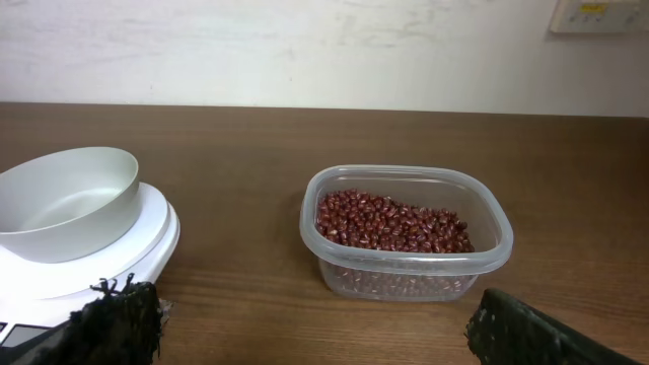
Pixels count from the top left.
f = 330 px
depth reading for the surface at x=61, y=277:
25 centimeters
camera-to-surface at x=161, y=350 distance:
25 centimeters
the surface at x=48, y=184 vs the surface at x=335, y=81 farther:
The surface at x=335, y=81
